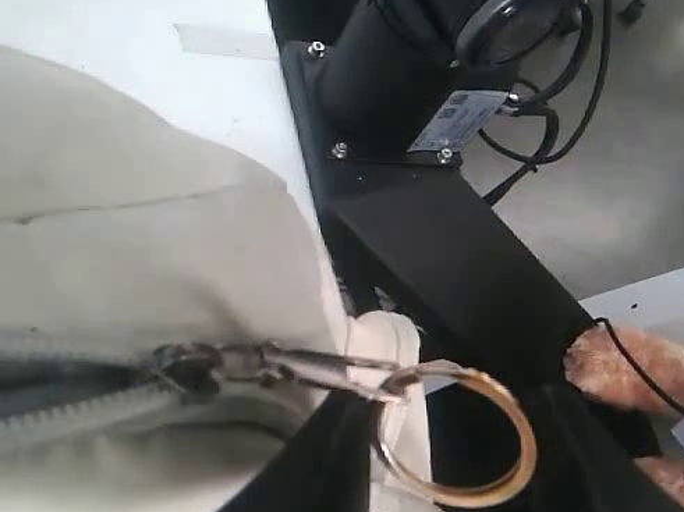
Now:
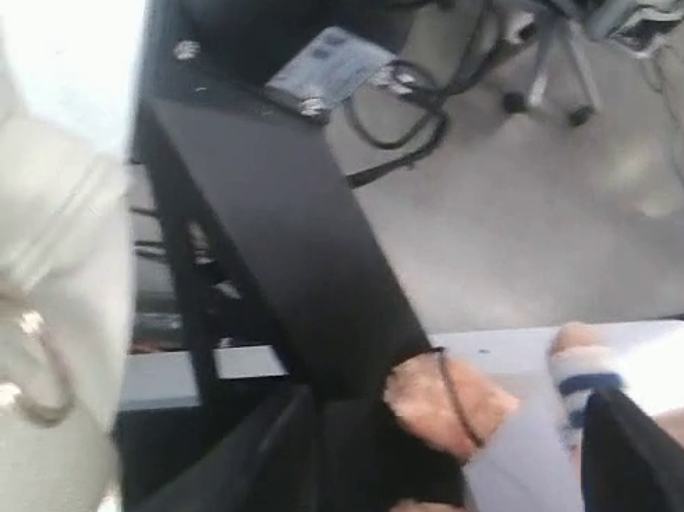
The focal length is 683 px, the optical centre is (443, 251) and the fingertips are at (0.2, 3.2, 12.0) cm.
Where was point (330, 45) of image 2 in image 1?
[456, 103]
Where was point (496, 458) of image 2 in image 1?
out of view
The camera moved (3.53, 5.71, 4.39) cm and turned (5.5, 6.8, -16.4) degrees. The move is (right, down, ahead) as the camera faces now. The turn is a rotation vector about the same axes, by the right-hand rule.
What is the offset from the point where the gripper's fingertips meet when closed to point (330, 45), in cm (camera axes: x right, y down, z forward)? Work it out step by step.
Same point in image 1: (456, 103)
Lens distortion: small
Corrected for the turn = (456, 103) rotated by (-5.5, -6.8, 16.4) degrees = (408, 168)
Parallax in y = 168 - 45 = 123 px
Pixels from centre = 168 - 251 = -83 px
Depth = (focal length * move down - pixels from centre * move ahead) / parallax = (683 * 5.71 - (-83) * 4.39) / 123 = (3899.93 - (-364.37)) / 123 = 4264.3 / 123 = 34.7 cm
Right of the camera = (x - centre x) * depth / focal length = (330 - 443) * 34.7 / 683 = -5.7 cm
Down from the camera = (y - centre y) * depth / focal length = (45 - 251) * 34.7 / 683 = -10.5 cm
From the fingertips = (right, down, depth) - fingertips = (-5.7, -10.5, 34.7) - (0.2, 3.2, 12.0) = (-5.9, -13.7, 22.7) cm
Between the fingers? no
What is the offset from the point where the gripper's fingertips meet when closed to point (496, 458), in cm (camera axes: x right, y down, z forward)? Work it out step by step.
Same point in image 1: out of view, so can't triangulate
Depth by eye: about 31.1 cm
Right of the camera = (x - centre x) * depth / focal length = (496 - 443) * 31.1 / 683 = 2.4 cm
Down from the camera = (y - centre y) * depth / focal length = (458 - 251) * 31.1 / 683 = 9.4 cm
From the fingertips = (right, down, depth) - fingertips = (2.4, 9.4, 31.1) - (0.2, 3.2, 12.0) = (2.2, 6.2, 19.1) cm
Between the fingers? no
